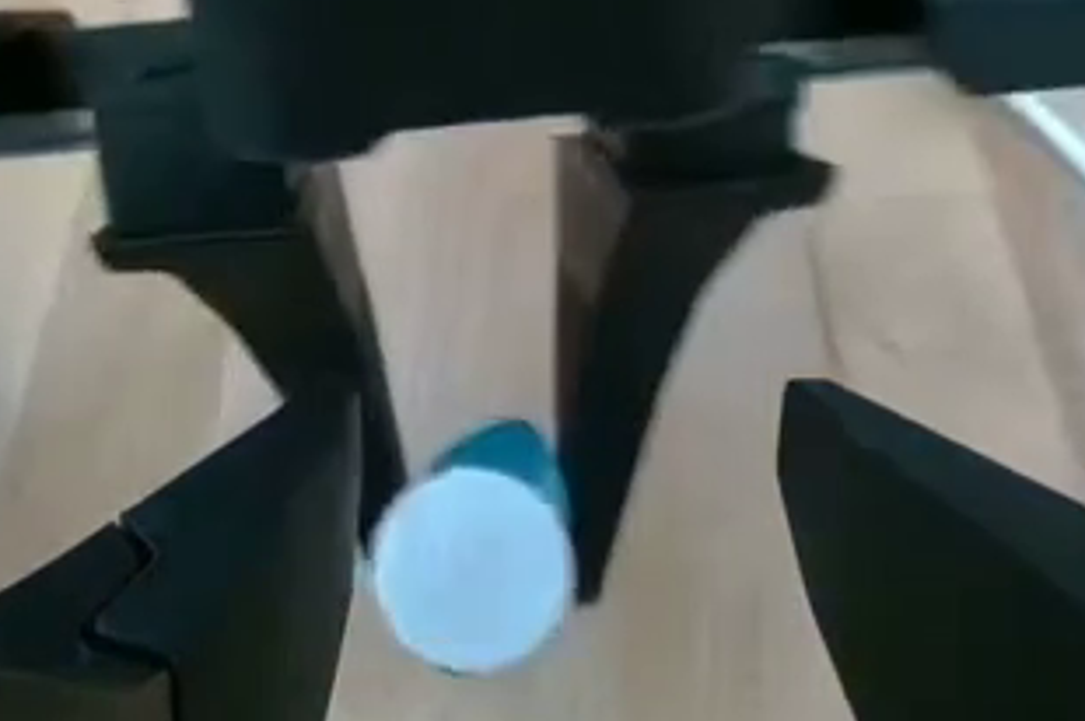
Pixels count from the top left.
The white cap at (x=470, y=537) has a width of 22 millimeters.
